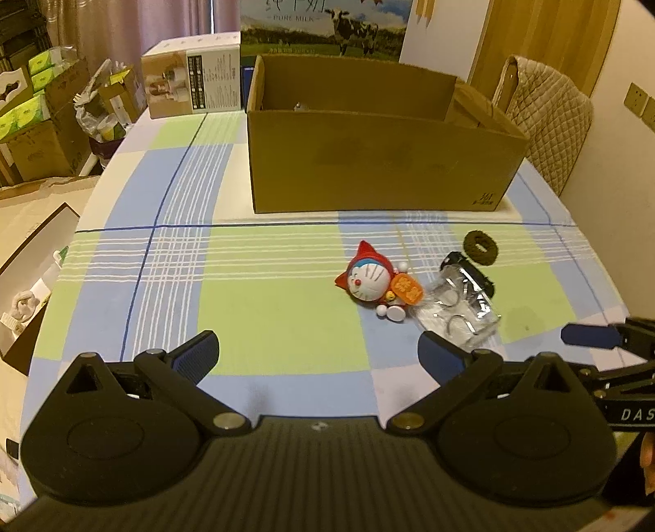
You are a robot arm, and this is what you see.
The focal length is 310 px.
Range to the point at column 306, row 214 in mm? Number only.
351
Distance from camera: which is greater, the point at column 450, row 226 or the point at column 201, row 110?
point at column 201, row 110
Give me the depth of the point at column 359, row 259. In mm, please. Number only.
267
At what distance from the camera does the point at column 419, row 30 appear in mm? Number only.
840
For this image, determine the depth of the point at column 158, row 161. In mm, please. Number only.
395
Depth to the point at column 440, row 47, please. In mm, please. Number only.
737
